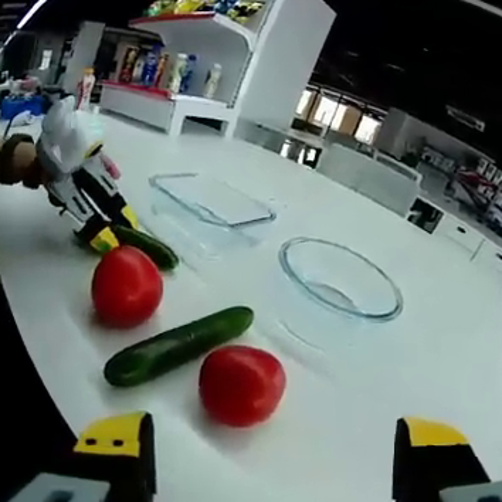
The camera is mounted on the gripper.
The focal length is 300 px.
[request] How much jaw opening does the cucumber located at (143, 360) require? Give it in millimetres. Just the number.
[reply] 30
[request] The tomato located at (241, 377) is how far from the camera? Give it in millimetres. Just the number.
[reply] 201
